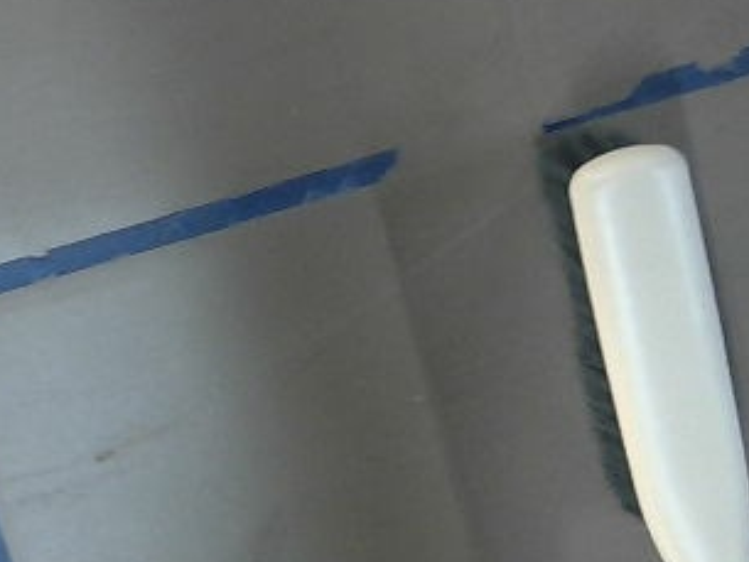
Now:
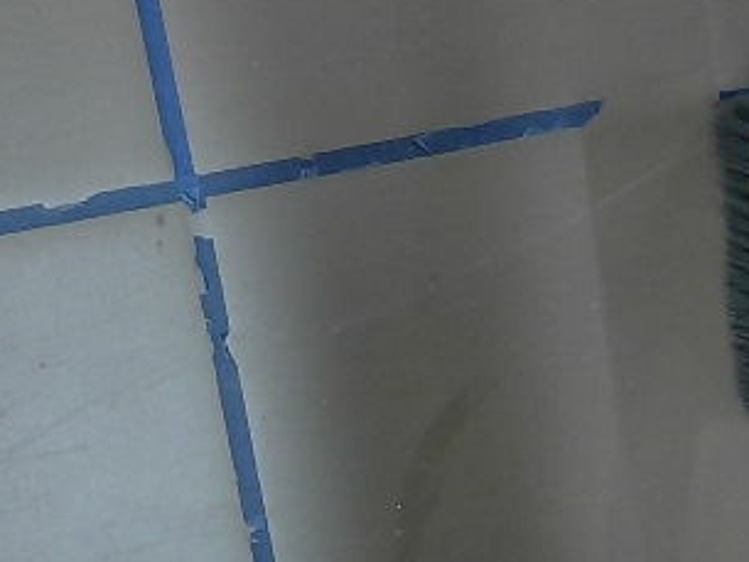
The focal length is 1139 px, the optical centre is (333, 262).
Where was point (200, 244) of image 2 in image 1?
out of view
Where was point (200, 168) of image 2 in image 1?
out of view
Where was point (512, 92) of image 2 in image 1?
[283, 149]
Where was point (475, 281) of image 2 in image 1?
[268, 381]
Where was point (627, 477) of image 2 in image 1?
out of view
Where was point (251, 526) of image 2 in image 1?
out of view
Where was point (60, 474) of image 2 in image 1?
out of view
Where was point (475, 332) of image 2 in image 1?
[276, 443]
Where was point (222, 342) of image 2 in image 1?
out of view
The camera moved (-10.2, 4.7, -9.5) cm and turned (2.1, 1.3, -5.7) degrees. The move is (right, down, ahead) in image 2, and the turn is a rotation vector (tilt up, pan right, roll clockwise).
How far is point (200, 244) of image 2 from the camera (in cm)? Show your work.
Match in image 1: out of view, so can't triangulate
Depth ≈ 49.8 cm
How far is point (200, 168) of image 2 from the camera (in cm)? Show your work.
Match in image 1: out of view, so can't triangulate
Depth ≈ 49.4 cm
